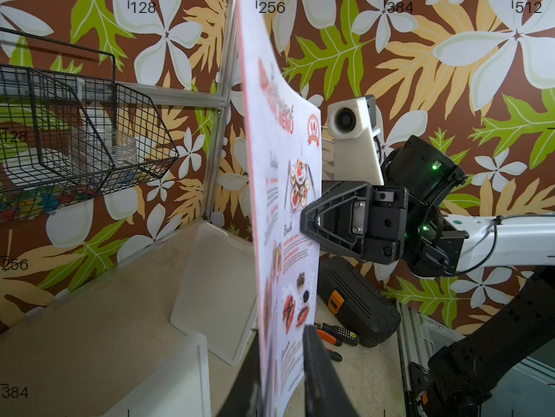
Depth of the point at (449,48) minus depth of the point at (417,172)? 0.245 m behind.
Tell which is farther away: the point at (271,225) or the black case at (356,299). The black case at (356,299) is farther.
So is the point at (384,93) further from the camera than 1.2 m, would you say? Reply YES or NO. NO
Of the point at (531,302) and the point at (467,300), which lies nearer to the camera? The closer one is the point at (531,302).
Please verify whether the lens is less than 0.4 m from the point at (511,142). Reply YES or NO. NO
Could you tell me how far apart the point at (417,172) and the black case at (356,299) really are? It's about 0.445 m.
